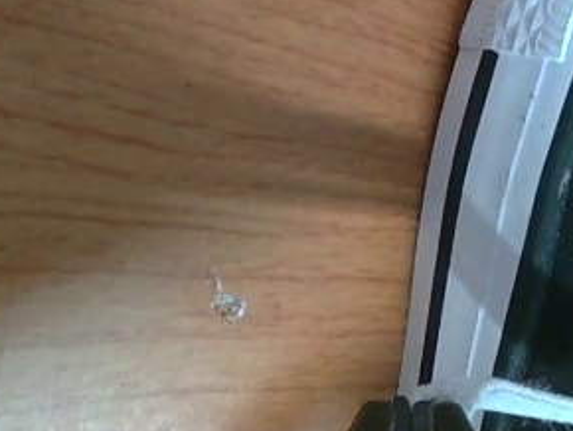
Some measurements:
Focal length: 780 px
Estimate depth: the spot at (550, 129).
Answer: Around 11.9 centimetres.
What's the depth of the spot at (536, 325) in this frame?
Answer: Around 12.5 centimetres.
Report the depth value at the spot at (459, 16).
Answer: Around 13.5 centimetres.
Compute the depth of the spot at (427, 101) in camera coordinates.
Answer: Around 13.6 centimetres.
